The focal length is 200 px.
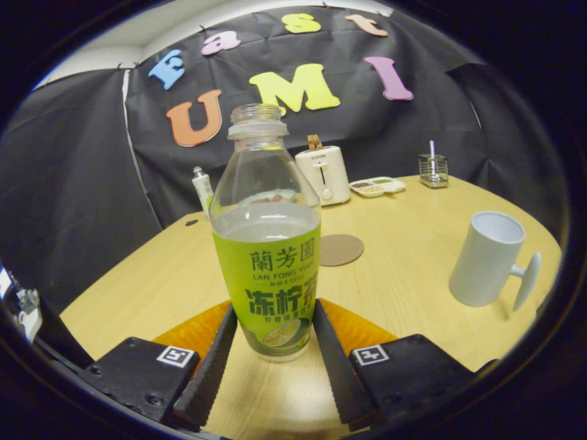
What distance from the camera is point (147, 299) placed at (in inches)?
9.47

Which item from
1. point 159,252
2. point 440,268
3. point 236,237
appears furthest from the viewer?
point 159,252

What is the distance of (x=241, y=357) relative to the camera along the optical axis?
14.2cm

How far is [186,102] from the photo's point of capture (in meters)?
0.680

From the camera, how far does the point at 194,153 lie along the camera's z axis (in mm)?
773

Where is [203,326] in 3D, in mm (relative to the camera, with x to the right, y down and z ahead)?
(-53, 74, 93)

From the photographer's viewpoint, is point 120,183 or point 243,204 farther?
point 120,183

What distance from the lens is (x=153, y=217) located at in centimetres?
85.5

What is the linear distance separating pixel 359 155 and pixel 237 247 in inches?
30.17

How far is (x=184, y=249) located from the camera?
42.7cm

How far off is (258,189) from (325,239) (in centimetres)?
26.4

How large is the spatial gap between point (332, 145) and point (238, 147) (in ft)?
2.334

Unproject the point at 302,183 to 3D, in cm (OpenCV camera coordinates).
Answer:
(0.5, -2.1, 9.9)

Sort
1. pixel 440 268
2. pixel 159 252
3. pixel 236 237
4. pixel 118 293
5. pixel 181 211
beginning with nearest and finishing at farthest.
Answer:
1. pixel 236 237
2. pixel 440 268
3. pixel 118 293
4. pixel 159 252
5. pixel 181 211

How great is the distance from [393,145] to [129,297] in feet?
3.293

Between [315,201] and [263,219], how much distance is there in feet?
0.099

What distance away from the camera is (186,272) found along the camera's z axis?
0.317m

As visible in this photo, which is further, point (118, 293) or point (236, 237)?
point (118, 293)

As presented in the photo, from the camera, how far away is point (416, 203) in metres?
0.414

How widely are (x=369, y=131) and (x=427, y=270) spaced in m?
0.689

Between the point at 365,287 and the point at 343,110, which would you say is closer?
the point at 365,287

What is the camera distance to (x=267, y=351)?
115 millimetres

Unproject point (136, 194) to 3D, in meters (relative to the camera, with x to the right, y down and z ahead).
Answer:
(-0.793, -0.156, 0.760)
